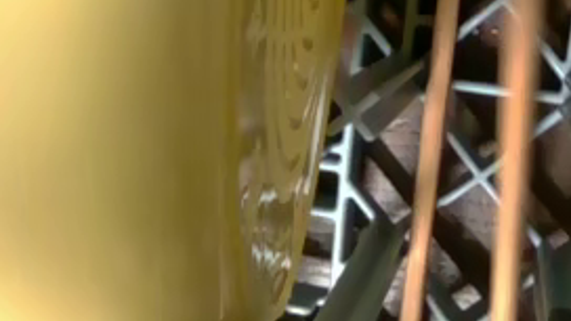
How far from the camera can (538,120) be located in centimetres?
19.7

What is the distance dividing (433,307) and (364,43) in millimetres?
90

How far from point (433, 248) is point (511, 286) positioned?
0.03 m

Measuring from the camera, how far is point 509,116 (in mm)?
200

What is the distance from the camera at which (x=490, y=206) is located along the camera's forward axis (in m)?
0.21

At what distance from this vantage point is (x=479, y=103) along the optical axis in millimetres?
203

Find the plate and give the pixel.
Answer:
(24, 61)

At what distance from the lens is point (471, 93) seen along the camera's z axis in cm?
20.2

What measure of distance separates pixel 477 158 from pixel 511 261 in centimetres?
3.6

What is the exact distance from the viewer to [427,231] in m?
0.21

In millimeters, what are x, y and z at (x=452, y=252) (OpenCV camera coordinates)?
(56, 31, 222)

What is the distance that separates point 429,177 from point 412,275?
3.3 cm

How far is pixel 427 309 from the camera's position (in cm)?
22.6

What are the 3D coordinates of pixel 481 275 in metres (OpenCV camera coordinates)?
(0.065, 0.038, 0.221)

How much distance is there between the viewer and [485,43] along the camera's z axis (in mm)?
199

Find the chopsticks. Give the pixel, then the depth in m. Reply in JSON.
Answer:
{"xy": [441, 61], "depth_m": 0.198}
